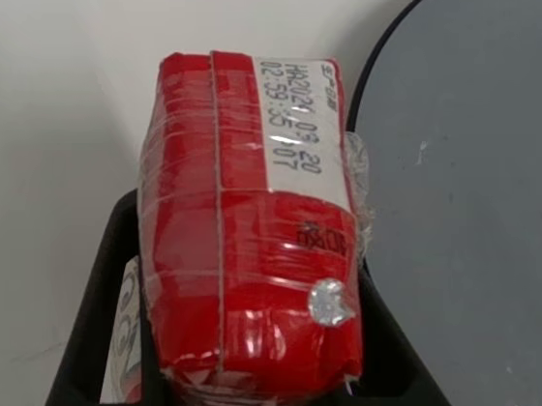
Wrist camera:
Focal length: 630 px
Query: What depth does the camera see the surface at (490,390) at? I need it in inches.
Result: 7.5
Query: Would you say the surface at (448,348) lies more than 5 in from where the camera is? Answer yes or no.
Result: yes
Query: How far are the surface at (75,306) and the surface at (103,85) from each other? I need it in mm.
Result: 81
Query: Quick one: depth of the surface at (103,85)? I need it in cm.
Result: 21.7
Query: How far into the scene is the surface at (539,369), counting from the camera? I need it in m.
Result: 0.200
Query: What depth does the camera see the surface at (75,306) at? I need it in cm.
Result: 18.1
